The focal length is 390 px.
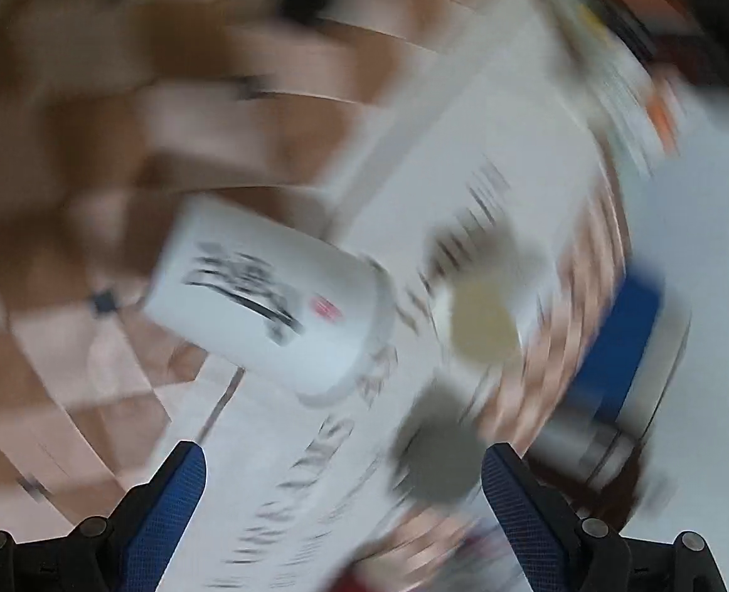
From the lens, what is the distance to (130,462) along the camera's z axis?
15.1 cm

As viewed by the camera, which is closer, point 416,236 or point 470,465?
point 416,236

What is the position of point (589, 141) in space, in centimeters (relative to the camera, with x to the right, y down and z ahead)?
(21.5, -15.4, 30.5)

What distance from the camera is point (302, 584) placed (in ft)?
0.88

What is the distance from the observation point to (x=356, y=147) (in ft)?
0.58

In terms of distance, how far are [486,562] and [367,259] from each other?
1.93 meters

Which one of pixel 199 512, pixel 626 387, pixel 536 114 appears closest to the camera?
pixel 199 512

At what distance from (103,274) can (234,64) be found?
0.325ft

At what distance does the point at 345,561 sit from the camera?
29.0cm

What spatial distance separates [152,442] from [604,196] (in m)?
0.45

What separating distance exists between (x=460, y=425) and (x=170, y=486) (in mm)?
276

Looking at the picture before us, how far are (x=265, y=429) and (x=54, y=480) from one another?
0.12 meters

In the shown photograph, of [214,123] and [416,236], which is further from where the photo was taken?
[416,236]

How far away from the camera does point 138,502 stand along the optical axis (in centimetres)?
6.7

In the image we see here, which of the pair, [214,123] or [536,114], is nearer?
[214,123]

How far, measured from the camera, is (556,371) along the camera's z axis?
0.41m

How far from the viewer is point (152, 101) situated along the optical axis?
4.61 inches

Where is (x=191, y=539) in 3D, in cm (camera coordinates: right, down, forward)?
(-10.6, 14.7, 18.5)

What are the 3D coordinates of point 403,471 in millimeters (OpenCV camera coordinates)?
(33, 140, 286)

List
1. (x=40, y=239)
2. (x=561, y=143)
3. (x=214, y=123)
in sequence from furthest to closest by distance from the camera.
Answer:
(x=561, y=143) → (x=214, y=123) → (x=40, y=239)

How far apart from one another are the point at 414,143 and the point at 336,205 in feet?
0.19

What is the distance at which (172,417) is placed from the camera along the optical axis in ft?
0.53

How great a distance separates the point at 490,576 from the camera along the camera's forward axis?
66.51 inches
